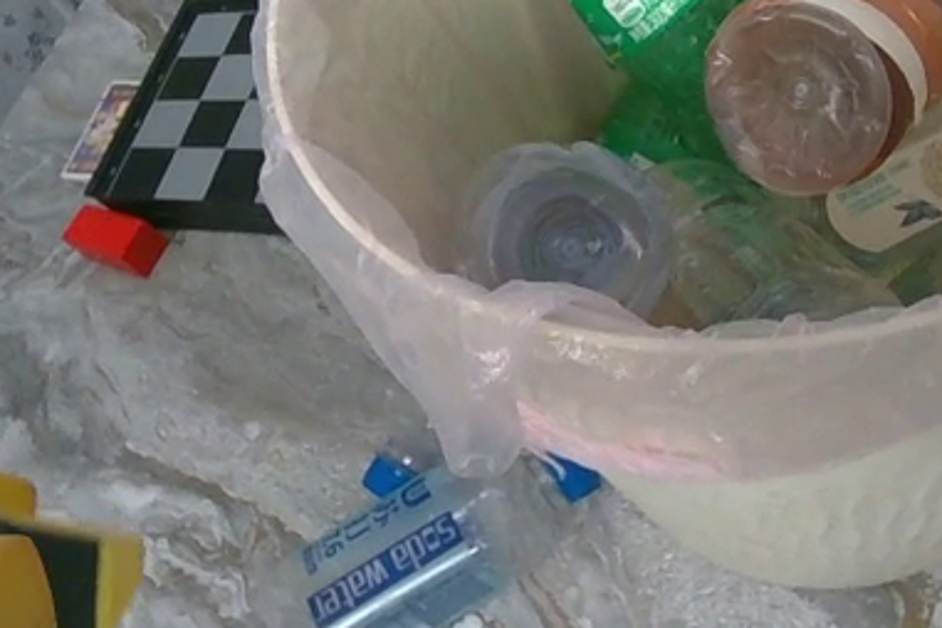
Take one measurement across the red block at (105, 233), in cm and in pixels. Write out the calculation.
Actual size: about 6.3 cm
Endpoints: (74, 218), (156, 259)
Size in the image = sqrt((156 - 74)^2 + (259 - 218)^2) = 92 px
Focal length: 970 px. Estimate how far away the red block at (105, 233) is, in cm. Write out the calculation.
Depth = focal length * actual size / size in the image = 970 * 6.3 / 92 = 66.4 cm
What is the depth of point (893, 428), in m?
0.185
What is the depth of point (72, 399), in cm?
61.0
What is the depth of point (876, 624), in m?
0.407
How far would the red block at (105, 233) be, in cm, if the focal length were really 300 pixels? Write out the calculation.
Depth = focal length * actual size / size in the image = 300 * 6.3 / 92 = 20.5 cm
